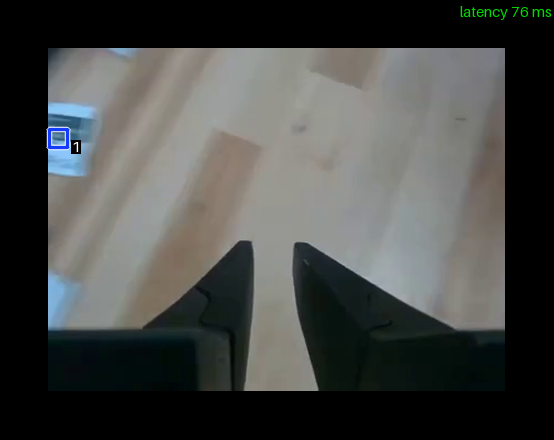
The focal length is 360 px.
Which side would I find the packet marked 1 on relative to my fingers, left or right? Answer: Left
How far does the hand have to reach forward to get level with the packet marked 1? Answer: Around 6.5 in
